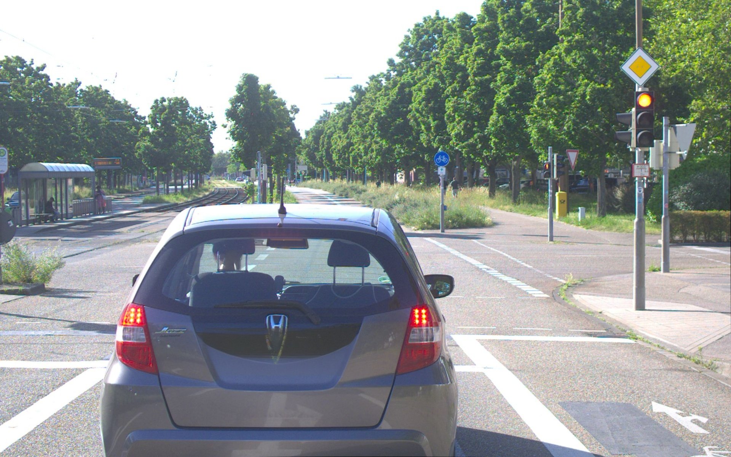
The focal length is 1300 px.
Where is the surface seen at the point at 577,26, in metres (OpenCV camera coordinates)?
(9.15, -8.36, 55.63)

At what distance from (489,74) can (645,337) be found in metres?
61.6

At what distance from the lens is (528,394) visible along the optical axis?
10768mm

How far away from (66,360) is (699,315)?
9424 mm

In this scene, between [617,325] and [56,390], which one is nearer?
[56,390]

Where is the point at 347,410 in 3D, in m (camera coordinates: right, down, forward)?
(-0.07, 0.81, 5.71)

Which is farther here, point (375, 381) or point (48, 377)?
point (48, 377)

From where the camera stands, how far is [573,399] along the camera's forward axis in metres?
10.5

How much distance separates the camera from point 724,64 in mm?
55492

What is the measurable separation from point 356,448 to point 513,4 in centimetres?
7403

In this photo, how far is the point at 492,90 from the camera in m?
75.1

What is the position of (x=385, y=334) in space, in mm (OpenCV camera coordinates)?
(97, 484, 5732)

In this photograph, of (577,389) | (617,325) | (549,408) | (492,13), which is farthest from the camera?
(492,13)

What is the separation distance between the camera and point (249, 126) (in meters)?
57.5

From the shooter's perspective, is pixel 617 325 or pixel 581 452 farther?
pixel 617 325

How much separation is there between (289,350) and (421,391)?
1.99ft

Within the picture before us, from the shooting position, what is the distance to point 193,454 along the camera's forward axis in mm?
5699

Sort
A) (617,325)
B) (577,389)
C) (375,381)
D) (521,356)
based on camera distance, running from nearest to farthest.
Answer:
1. (375,381)
2. (577,389)
3. (521,356)
4. (617,325)

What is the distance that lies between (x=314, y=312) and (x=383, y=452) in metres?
1.81

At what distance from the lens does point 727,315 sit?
18.0 meters

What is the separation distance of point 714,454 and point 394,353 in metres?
3.34

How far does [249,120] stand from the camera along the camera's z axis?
56780mm

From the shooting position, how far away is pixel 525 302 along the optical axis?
2062cm
